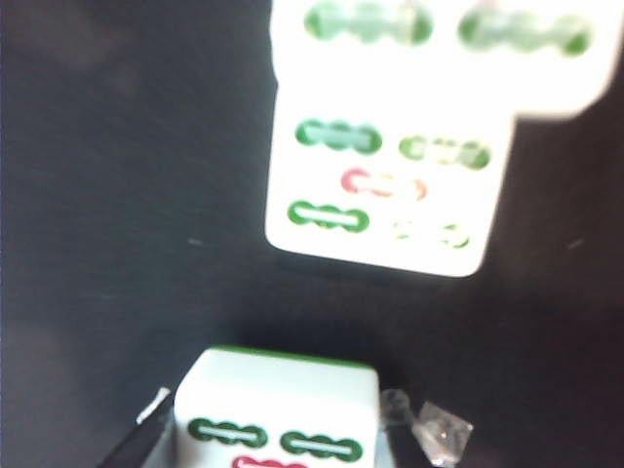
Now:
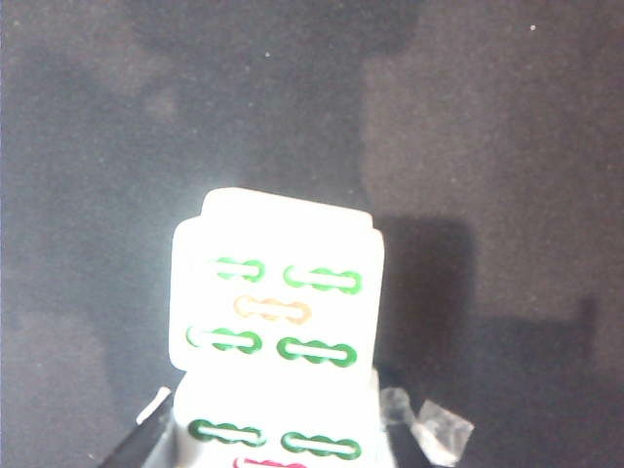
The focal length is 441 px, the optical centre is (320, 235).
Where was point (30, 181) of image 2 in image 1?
out of view
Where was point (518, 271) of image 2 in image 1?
out of view
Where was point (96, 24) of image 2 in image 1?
out of view
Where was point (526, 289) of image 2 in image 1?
out of view
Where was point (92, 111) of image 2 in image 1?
out of view
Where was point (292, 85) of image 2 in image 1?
out of view
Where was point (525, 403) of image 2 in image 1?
out of view
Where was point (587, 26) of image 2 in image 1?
out of view
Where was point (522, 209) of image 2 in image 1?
out of view
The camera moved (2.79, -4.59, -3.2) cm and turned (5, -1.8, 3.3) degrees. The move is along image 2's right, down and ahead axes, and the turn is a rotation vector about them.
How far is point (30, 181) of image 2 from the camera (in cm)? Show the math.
Same point in image 1: out of view, so can't triangulate
Depth ≈ 14.1 cm
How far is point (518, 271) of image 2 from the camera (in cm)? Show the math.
Same point in image 1: out of view, so can't triangulate
Depth ≈ 12.6 cm
